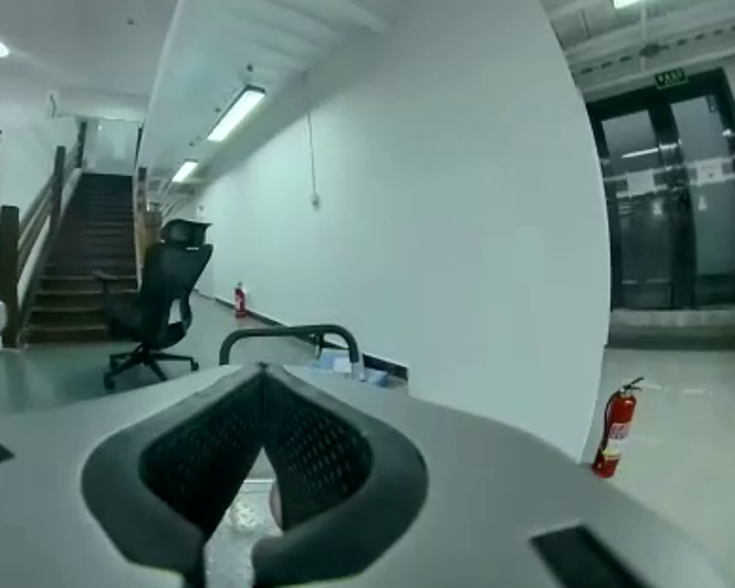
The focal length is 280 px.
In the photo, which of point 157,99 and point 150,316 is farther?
point 157,99

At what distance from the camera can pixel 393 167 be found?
5.748ft

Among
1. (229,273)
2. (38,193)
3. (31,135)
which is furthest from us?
(229,273)

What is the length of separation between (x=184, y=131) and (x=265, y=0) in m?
2.204

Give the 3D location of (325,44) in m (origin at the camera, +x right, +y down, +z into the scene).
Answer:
(-0.197, -1.977, 1.758)

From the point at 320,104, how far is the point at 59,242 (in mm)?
3501

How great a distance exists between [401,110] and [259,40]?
4.160ft

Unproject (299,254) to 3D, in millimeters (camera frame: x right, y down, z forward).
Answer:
(-600, -347, 2518)

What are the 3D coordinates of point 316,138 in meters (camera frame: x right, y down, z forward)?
(-0.371, -1.285, 2.141)

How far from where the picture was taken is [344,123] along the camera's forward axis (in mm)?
1924

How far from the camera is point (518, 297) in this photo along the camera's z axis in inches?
56.63

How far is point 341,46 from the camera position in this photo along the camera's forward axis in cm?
177.0

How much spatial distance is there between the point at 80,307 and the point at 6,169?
4.970 feet

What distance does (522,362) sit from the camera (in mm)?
1460

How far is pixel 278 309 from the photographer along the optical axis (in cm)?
286.4

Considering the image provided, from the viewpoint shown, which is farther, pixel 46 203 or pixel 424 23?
pixel 46 203

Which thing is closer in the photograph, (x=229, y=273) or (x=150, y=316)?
(x=150, y=316)

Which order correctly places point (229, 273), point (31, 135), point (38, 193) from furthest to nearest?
point (229, 273), point (38, 193), point (31, 135)

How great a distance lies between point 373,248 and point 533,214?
999 mm

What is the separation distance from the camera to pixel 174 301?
145.0cm

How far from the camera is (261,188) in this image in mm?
2797

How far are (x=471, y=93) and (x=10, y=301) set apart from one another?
366.6 centimetres

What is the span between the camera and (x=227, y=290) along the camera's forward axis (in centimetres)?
372.3
